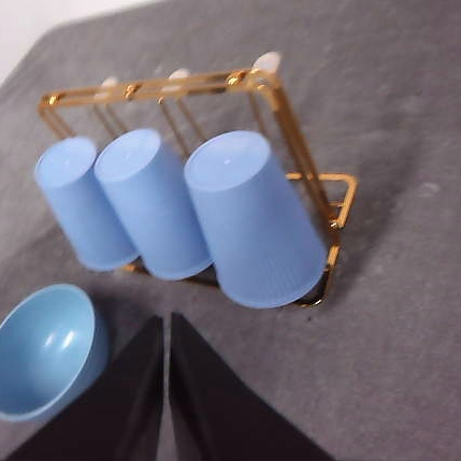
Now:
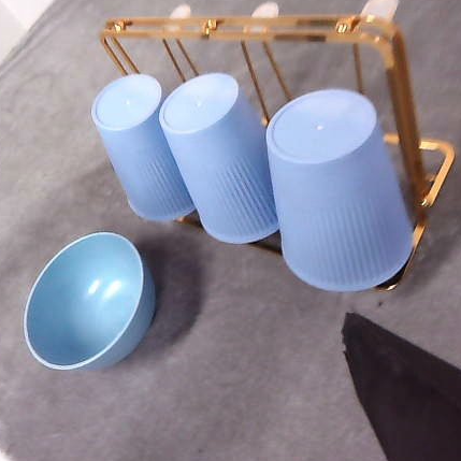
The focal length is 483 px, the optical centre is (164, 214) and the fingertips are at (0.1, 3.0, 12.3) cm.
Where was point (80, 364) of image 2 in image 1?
[38, 411]
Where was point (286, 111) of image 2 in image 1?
[199, 152]
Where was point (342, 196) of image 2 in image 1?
[252, 216]
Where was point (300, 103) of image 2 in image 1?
[210, 144]
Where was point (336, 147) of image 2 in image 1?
[241, 175]
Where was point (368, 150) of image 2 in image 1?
[266, 176]
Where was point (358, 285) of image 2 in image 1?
[283, 299]
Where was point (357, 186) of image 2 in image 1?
[264, 207]
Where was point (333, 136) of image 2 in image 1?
[238, 167]
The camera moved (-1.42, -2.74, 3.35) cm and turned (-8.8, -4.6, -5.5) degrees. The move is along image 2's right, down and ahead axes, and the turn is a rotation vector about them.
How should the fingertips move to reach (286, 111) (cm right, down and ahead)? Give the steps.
Same point in image 1: (199, 152)
Lens distortion: small
With the camera's turn undone = (199, 152) rotated by (8.8, 4.6, 5.5) degrees = (250, 79)
Shift in x = 250 - 286 = -36 px
Pixels from centre = 250 - 164 = 86 px
Depth = (focal length × move right - pixels from centre × move ahead) / shift = (483 × (-1.42) - 86 × 3.35) / (-36) = (-685.86 - 288.1) / (-36) = -973.96 / (-36) = 27.1 cm
Right of the camera = (x - centre x) × depth / focal length = (286 - 164) × 27.1 / 483 = 6.8 cm
Down from the camera = (y - centre y) × depth / focal length = (111 - 214) × 27.1 / 483 = -5.8 cm
From the fingertips = (right, down, depth) - fingertips = (6.8, -5.8, 27.1) - (0.1, 3.0, 12.3) = (6.7, -8.8, 14.8) cm
Between the fingers? no
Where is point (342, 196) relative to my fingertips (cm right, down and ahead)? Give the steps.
Same point in image 1: (252, 216)
Lens distortion: small
With the camera's turn undone = (252, 216) rotated by (8.8, 4.6, 5.5) degrees = (297, 151)
Shift in x = 297 - 342 = -45 px
Pixels from centre = 297 - 164 = 133 px
Depth = (focal length × move right - pixels from centre × move ahead) / shift = (483 × (-1.42) - 133 × 3.35) / (-45) = (-685.86 - 445.55) / (-45) = -1131.41 / (-45) = 25.1 cm
Right of the camera = (x - centre x) × depth / focal length = (342 - 164) × 25.1 / 483 = 9.3 cm
Down from the camera = (y - centre y) × depth / focal length = (196 - 214) × 25.1 / 483 = -0.9 cm
From the fingertips = (right, down, depth) - fingertips = (9.3, -0.9, 25.1) - (0.1, 3.0, 12.3) = (9.2, -3.9, 12.8) cm
Between the fingers? no
